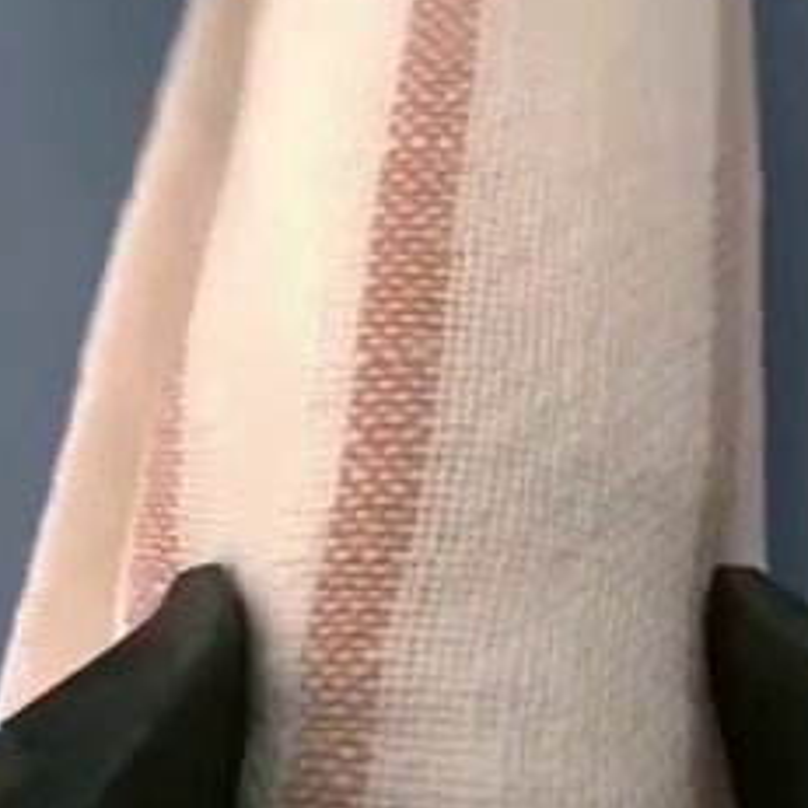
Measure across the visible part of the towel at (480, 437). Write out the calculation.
Real span ≈ 7.6 cm
Opposite edges: (68, 437), (760, 437)
Apparent span = 760 − 68 = 692 px
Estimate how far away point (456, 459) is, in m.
0.099
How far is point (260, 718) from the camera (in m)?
0.097
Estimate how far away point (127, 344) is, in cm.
13.7
